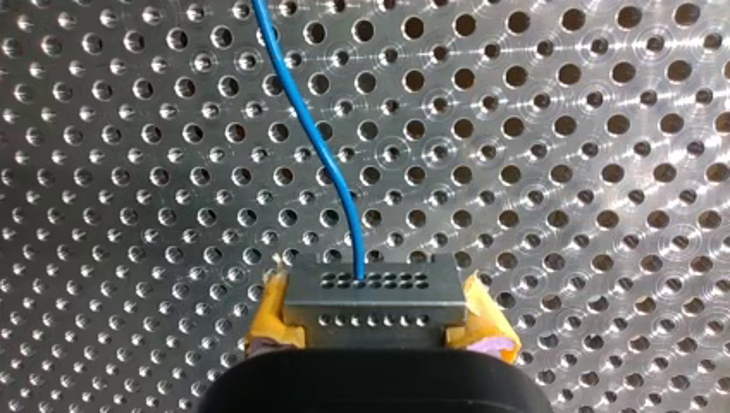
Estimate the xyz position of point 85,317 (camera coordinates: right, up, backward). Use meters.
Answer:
(-0.153, -0.053, -0.283)

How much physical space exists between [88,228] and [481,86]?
20.1 centimetres

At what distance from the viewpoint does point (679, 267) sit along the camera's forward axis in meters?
0.224

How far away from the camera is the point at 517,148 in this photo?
0.217 metres

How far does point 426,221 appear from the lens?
234 millimetres

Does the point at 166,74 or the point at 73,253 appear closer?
the point at 166,74

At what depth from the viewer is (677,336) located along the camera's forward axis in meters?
0.234

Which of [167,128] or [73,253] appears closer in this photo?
[167,128]

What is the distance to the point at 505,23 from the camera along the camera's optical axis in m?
0.201

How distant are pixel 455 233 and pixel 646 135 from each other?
0.281ft

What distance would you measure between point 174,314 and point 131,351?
0.038 m

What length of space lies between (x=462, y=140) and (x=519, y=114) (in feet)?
0.081

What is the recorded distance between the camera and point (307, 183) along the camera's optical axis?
0.773 feet

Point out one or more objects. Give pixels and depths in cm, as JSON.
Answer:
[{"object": "connector", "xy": [372, 296], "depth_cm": 12.6}]

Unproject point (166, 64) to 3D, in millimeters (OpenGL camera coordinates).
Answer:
(-89, 69, -230)

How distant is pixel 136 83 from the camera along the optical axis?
232 mm

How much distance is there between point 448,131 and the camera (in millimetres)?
218

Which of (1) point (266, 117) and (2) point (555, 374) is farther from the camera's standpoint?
(2) point (555, 374)
